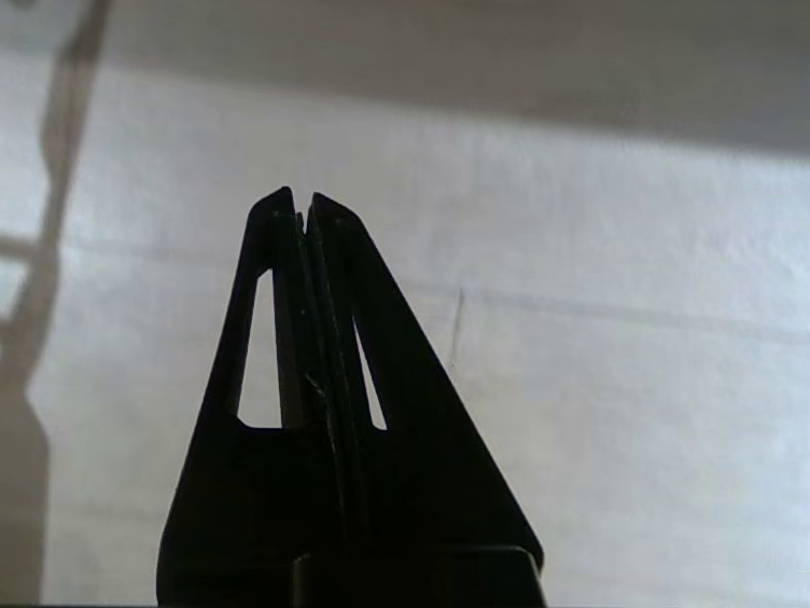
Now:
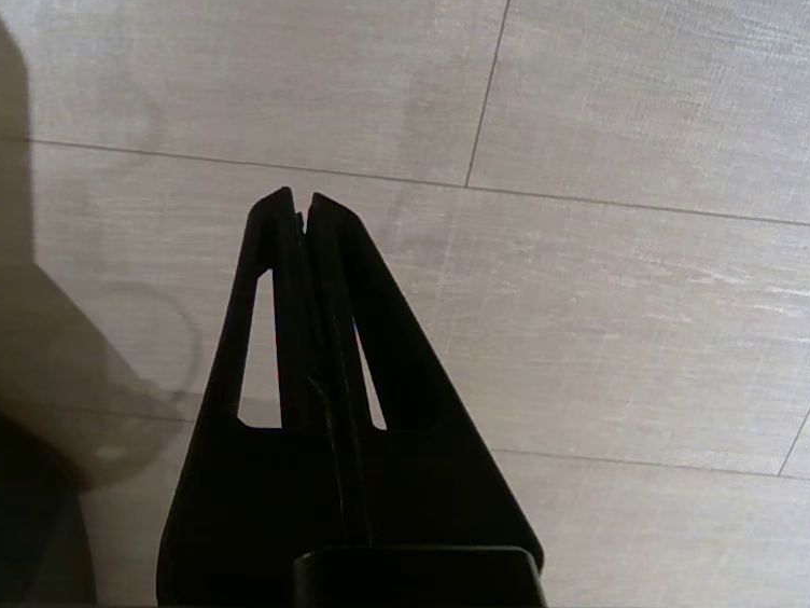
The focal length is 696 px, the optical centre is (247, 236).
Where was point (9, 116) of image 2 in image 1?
[30, 485]
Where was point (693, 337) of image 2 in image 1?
out of view
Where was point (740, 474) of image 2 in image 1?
out of view
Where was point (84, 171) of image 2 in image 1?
[89, 533]
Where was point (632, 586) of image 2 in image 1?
out of view
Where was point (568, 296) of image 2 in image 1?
out of view
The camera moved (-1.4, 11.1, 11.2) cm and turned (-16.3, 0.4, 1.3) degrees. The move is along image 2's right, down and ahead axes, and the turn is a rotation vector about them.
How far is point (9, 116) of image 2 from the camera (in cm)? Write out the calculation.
In image 1: (30, 485)
Lens distortion: small
Without the rotation = (30, 485) rotated by (16.3, -0.4, -1.3) degrees = (41, 282)
Shift in y = 282 - 116 = 166 px
Pixels from centre = 282 - 236 = 46 px
Depth = (focal length * move down - pixels from centre * move ahead) / shift = (696 * 11.1 - 46 * 11.2) / 166 = (7725.6 - 515.2) / 166 = 7210.4 / 166 = 43.4 cm
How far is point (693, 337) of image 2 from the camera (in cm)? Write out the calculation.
In image 1: out of view, so can't triangulate
Depth: about 47.8 cm
